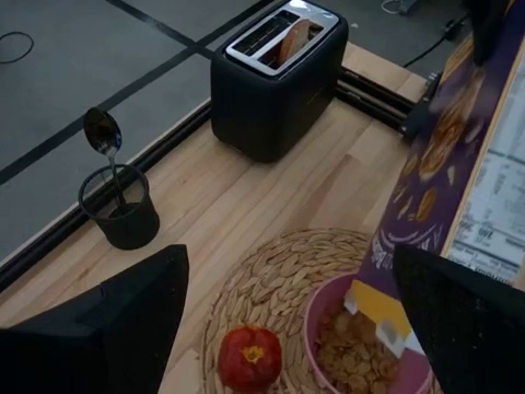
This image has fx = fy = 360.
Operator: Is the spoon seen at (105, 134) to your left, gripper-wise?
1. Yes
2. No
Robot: 1
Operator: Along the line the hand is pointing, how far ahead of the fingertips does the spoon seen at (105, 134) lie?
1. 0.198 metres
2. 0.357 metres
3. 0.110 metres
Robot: 2
